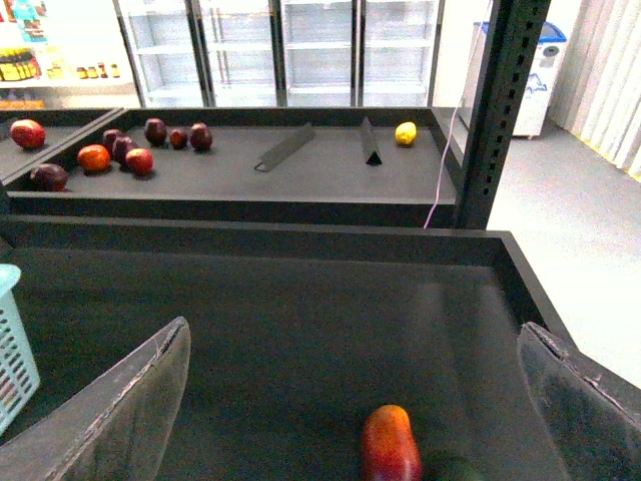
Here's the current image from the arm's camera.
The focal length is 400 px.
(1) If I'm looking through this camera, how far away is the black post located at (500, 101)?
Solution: 63.6 centimeters from the camera.
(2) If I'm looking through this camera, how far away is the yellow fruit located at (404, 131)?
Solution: 128.9 centimeters from the camera.
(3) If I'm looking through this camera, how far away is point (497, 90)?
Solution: 62.9 centimeters from the camera.
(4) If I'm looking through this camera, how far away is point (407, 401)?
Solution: 53.0 centimeters from the camera.
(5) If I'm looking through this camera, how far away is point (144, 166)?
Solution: 114.0 centimeters from the camera.
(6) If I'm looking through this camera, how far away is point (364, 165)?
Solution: 117.2 centimeters from the camera.
